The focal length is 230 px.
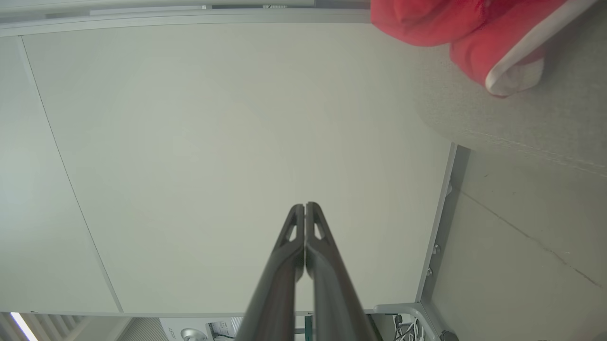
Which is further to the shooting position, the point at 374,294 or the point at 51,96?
the point at 374,294

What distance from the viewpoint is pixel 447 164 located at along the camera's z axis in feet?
2.326

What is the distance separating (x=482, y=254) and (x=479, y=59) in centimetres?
71.4

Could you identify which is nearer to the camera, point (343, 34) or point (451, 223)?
point (343, 34)

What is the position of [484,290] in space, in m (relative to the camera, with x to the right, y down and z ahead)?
(0.526, 0.293, 0.658)

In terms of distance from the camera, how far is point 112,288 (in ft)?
2.772

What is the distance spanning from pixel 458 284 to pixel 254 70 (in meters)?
0.924

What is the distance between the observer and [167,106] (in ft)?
2.059

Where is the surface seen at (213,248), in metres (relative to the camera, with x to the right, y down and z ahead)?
(-0.308, 0.203, 0.795)

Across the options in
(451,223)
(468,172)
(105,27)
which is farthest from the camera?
(451,223)

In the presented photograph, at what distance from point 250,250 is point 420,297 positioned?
2.266 ft

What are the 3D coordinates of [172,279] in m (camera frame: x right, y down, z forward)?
(-0.472, 0.327, 0.837)

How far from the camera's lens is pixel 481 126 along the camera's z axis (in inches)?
9.21

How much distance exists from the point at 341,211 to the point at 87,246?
2.878ft

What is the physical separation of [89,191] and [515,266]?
121.1 cm

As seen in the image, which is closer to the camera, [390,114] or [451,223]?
[390,114]

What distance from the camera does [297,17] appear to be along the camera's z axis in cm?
56.7

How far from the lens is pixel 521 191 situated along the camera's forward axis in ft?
1.779

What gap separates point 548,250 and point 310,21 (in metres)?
0.753

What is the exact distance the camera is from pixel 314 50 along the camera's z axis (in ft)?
1.944

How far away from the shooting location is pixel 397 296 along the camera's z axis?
2.956 feet

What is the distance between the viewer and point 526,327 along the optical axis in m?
0.522

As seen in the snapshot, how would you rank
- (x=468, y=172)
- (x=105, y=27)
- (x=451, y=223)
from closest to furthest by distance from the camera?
(x=105, y=27)
(x=468, y=172)
(x=451, y=223)
